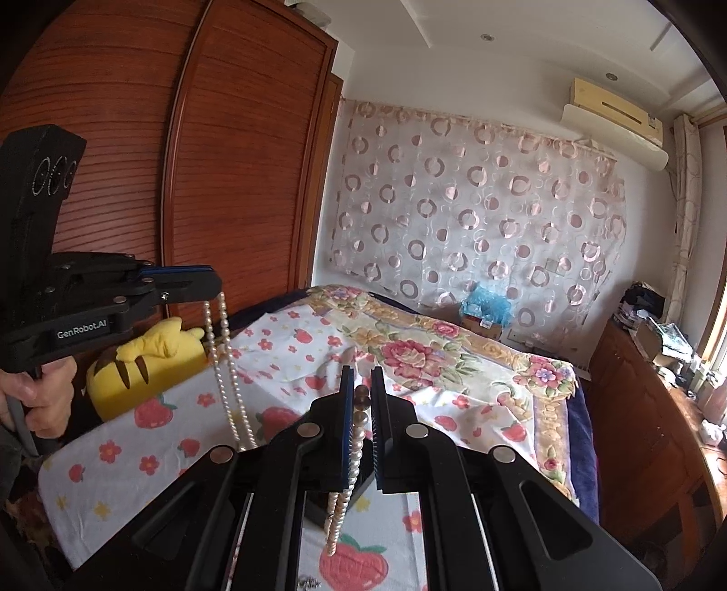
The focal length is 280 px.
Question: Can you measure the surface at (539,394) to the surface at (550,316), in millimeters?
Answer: 986 millimeters

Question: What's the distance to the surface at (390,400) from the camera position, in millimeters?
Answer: 96 millimeters

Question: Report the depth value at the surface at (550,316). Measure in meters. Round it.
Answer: 1.71 meters

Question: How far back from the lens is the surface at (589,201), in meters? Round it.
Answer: 1.35 meters

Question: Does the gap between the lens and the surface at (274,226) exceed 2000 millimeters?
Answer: No

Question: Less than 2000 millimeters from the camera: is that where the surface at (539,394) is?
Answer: Yes

